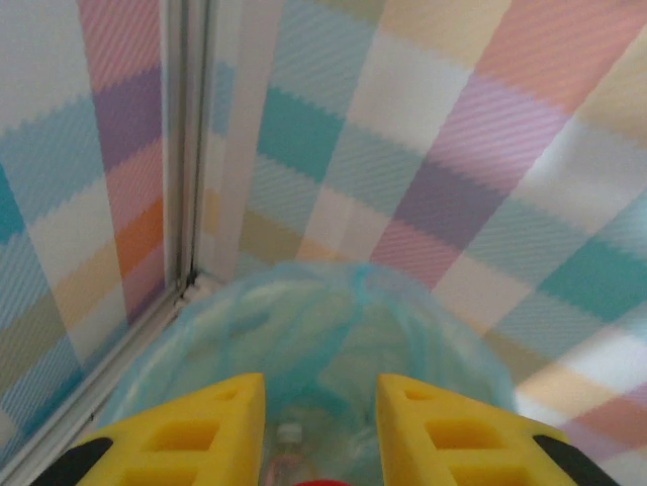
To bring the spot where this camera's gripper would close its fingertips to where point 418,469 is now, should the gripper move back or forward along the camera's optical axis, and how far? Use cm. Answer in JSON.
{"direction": "back", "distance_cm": 3.6}

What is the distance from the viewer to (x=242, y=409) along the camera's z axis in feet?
0.235

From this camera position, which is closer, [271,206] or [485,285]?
[485,285]

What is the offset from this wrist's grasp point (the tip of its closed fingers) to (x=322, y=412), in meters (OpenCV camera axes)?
(0.004, 0.126, 0.286)

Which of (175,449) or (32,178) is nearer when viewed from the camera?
(175,449)

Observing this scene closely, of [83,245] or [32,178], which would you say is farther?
[83,245]

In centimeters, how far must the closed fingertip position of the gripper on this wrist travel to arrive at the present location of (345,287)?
19.7

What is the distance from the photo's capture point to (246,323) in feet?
0.837

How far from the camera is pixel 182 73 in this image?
39.7 cm

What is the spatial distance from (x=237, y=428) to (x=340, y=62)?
14.11 inches

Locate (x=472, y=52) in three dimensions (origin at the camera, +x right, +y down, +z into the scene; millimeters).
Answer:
(125, -155, 317)

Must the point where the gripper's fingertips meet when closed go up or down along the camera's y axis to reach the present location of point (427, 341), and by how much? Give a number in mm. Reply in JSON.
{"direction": "down", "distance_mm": 37}

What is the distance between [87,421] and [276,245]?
1.039 feet

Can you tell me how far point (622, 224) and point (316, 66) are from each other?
31.5 centimetres

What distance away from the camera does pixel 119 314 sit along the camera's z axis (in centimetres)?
54.7

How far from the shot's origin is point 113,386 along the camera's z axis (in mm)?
512

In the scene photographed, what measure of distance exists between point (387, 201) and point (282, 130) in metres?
0.139

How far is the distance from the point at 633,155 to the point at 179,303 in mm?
587

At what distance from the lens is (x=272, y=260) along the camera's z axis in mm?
572

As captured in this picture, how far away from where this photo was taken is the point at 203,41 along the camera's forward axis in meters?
0.380

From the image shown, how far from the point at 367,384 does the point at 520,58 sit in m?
0.292

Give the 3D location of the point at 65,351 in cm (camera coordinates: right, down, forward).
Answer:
(-29.7, 12.6, 46.2)

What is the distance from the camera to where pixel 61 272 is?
388 mm

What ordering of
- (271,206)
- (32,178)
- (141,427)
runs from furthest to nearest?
(271,206) > (32,178) > (141,427)

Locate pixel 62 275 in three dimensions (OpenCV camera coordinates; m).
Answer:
(-0.254, 0.031, 0.391)

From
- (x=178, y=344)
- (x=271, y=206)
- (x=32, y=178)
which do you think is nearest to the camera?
(x=178, y=344)

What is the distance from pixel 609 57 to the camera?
287 mm
